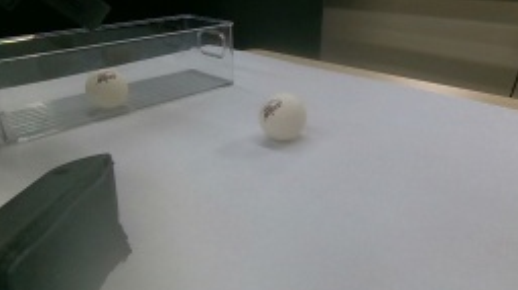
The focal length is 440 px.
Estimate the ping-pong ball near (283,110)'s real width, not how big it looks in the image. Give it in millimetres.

36

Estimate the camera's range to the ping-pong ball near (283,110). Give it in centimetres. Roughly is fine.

35

